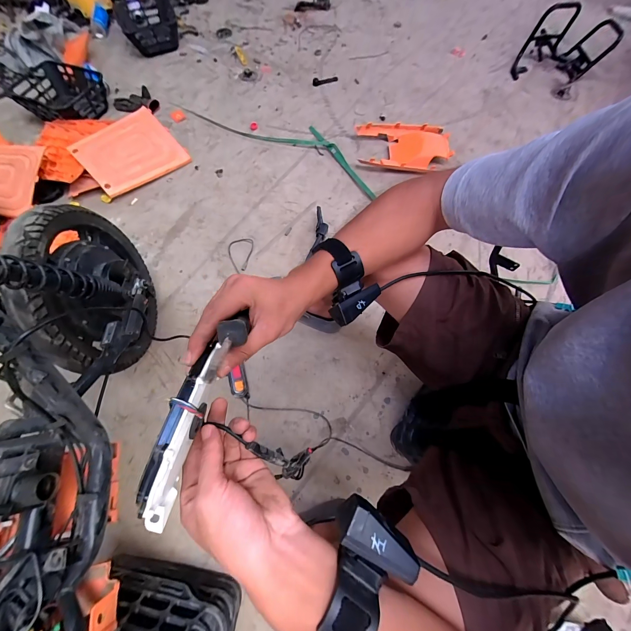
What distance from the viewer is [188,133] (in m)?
1.150

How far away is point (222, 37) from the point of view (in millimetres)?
1446

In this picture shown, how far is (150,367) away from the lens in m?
0.769

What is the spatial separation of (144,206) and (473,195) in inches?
42.93

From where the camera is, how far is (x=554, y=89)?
1.280m

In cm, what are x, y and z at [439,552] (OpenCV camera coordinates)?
(12.6, 24.1, 27.7)

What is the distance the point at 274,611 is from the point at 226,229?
958 mm

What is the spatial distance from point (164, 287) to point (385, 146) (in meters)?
1.033

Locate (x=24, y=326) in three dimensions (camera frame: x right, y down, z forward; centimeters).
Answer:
(-50.0, 1.9, 46.8)

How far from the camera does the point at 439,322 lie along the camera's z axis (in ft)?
1.327

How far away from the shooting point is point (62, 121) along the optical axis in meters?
1.077

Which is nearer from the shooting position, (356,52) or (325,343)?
(325,343)

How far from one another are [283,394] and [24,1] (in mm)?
2551

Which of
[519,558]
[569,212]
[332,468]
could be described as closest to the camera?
[569,212]

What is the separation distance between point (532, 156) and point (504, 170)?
0.073ft

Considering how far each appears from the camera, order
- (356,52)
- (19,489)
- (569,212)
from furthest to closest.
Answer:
(356,52)
(19,489)
(569,212)

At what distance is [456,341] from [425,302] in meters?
0.081

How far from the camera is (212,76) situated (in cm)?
132.1

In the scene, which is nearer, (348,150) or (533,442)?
(533,442)

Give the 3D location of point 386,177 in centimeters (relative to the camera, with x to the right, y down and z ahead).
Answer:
(27.9, -54.2, 106.9)

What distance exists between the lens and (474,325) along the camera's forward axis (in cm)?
39.7

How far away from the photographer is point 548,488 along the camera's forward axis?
31.7cm

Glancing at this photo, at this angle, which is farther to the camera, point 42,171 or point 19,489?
point 42,171
